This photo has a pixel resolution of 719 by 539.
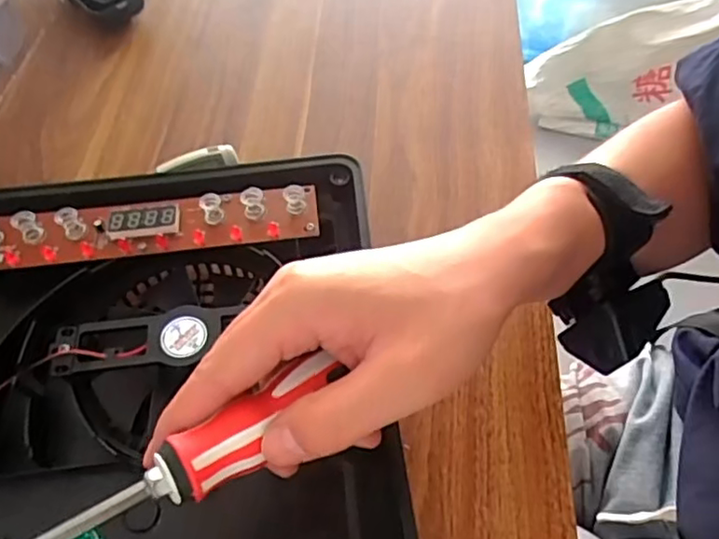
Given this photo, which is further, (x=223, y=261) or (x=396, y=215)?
(x=396, y=215)

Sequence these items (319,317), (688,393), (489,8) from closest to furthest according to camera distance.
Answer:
(319,317) → (688,393) → (489,8)

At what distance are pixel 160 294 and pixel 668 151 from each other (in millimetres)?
312

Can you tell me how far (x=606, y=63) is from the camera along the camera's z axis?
4.951 feet

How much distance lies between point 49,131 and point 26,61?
0.102 m

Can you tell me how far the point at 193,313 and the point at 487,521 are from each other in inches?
7.72

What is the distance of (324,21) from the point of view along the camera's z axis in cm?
57.7

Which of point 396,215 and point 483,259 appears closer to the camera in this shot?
point 483,259

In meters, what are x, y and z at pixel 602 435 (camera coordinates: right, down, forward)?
(0.183, 0.124, 0.469)

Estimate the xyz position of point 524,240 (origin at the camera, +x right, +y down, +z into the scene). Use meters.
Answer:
(0.069, -0.012, 0.261)

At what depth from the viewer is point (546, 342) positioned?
0.386 metres

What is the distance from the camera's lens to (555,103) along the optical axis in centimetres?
156.6

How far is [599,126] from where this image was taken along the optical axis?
5.090 ft

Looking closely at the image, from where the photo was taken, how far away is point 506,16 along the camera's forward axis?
59.8 centimetres

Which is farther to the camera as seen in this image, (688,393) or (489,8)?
(489,8)

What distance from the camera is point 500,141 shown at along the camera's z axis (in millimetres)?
492

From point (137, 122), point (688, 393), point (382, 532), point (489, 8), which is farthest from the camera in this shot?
point (489, 8)

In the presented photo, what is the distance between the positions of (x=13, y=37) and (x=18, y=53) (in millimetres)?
14

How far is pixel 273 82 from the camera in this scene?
53.5cm

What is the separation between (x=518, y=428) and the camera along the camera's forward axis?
356mm

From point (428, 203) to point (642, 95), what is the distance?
1342mm

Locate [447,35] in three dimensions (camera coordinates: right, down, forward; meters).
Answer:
(0.080, -0.213, 0.570)

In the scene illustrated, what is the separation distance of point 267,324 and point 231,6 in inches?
18.67
